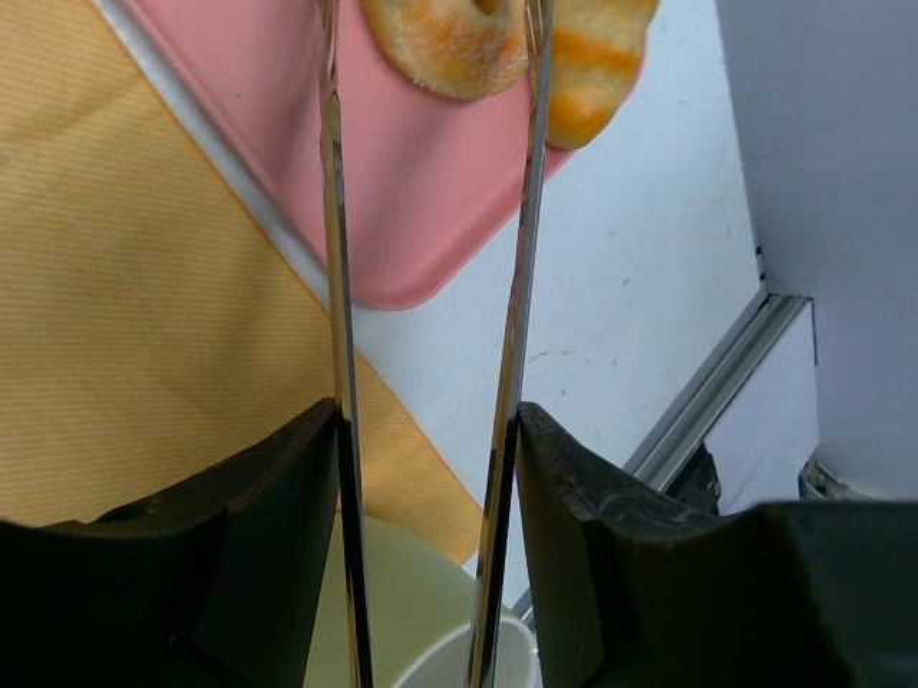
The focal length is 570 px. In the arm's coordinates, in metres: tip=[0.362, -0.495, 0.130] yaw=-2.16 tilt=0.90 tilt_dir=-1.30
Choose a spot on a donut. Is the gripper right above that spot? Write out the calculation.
Donut: at (445, 42)
Where the gripper would land: (275, 343)
Gap right in the picture ≈ 0.058 m
Gap up in the picture ≈ 0.112 m
Picture right, in the arm's axes = (cos(yaw), sin(yaw)) = (cos(-2.16), sin(-2.16)) = (-0.556, -0.831)
Picture up, in the arm's axes = (-sin(yaw), cos(yaw)) = (0.831, -0.556)
Move = gap right × picture right + gap up × picture up = 0.058 × (-0.556, -0.831) + 0.112 × (0.831, -0.556) = (0.061, -0.110) m
Goal = tip + move = (0.362, -0.495) + (0.061, -0.110) = (0.423, -0.605) m
Distance to move = √(0.061² + (-0.110)²) = 0.126 m
Lined up (within 0.02 m)? 0.126 ≥ 0.02, so no
